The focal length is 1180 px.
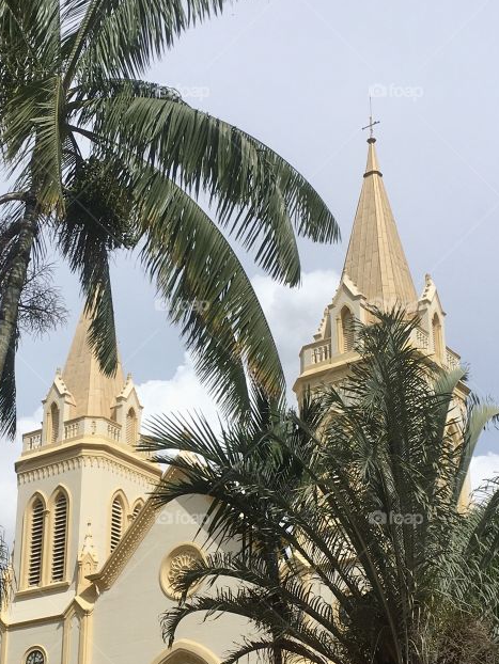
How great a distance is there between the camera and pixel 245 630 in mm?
28830

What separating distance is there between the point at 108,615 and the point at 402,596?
70.9 ft

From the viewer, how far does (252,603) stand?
1280 cm

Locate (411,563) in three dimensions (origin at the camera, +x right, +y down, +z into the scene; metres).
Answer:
(1.65, 2.35, 11.93)

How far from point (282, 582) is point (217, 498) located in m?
1.22

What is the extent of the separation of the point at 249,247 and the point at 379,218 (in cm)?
2348

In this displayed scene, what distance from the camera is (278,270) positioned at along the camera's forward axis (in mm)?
12861

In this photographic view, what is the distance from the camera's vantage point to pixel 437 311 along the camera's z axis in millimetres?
34973

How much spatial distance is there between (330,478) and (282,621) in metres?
1.66

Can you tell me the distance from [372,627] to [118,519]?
24.9 meters

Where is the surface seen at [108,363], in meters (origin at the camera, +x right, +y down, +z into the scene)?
(-1.82, 0.41, 15.19)

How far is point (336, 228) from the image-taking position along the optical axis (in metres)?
13.8

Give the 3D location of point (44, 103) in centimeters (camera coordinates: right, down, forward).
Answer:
(-203, -225, 1180)

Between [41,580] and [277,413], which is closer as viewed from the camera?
[277,413]

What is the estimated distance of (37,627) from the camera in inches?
1319

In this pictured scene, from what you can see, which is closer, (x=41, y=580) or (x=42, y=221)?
(x=42, y=221)

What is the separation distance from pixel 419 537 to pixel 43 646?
23439 millimetres

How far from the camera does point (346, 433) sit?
1297 centimetres

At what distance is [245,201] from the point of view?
12.9m

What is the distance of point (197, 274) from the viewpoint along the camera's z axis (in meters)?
12.2
